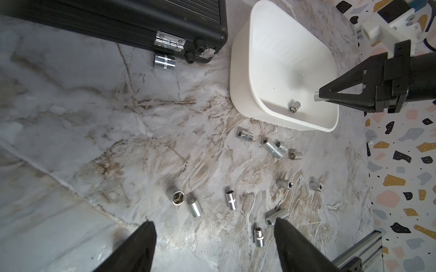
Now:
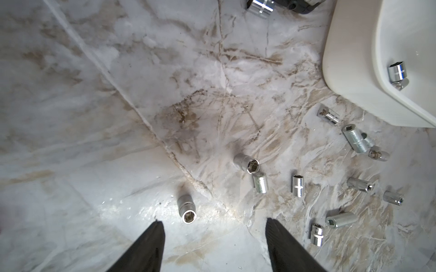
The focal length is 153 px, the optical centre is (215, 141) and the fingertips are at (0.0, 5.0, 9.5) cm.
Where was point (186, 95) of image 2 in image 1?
[106, 148]
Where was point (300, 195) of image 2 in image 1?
[236, 207]
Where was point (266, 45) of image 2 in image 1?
[178, 91]
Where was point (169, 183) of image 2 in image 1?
[99, 235]
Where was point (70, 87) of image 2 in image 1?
out of view
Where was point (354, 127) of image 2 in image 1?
[267, 140]
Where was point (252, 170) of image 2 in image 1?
[179, 201]
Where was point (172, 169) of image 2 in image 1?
[101, 220]
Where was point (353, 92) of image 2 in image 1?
[257, 116]
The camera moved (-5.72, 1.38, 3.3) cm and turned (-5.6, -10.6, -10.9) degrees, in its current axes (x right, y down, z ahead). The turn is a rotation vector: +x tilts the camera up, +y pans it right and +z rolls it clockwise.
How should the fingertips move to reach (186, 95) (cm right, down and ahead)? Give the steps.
Match in image 1: (106, 148)
Lens distortion: small
Corrected for the turn = (106, 148) rotated by (5.6, 10.6, 10.9) degrees = (145, 117)
Parallax in x = 145 - 186 = -41 px
Pixels from centre = 145 - 215 = -70 px
Depth = (focal length * move right - pixels from centre * move ahead) / parallax = (153 * (-5.72) - (-70) * 3.3) / (-41) = (-875.16 - (-231)) / (-41) = -644.16 / (-41) = 15.7 cm
Right of the camera: about -3.0 cm
Down from the camera: about -4.4 cm
Offset = (right, down, depth) - fingertips = (-3.0, -4.4, 15.7) - (0.0, 5.0, 9.5) = (-3.0, -9.4, 6.2) cm
Is that point where the fingertips would close? no
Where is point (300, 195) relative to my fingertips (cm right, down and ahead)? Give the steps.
Match in image 1: (236, 207)
Lens distortion: small
Corrected for the turn = (236, 207) rotated by (5.6, 10.6, 10.9) degrees = (253, 197)
Parallax in x = 253 - 300 = -47 px
Pixels from centre = 253 - 215 = 38 px
Depth = (focal length * move right - pixels from centre * move ahead) / parallax = (153 * (-5.72) - 38 * 3.3) / (-47) = (-875.16 - 125.4) / (-47) = -1000.56 / (-47) = 21.3 cm
Right of the camera: about 11.9 cm
Down from the camera: about 7.1 cm
Offset = (right, down, depth) - fingertips = (11.9, 7.1, 21.3) - (0.0, 5.0, 9.5) = (11.9, 2.1, 11.8) cm
Is that point where the fingertips would close? no
